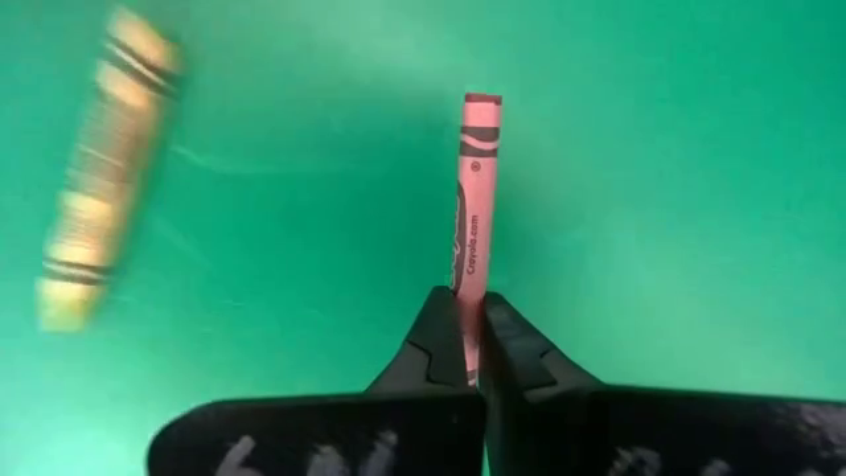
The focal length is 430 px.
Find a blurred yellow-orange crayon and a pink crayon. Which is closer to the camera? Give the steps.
Blurred yellow-orange crayon: pixel (102, 167), depth ≈ 11.5 cm
Pink crayon: pixel (472, 198), depth ≈ 9.3 cm
Compare the depths: 9.3 < 11.5
Closer: pink crayon
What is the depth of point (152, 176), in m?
0.12
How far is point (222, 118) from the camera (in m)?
0.11
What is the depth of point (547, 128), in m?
0.11
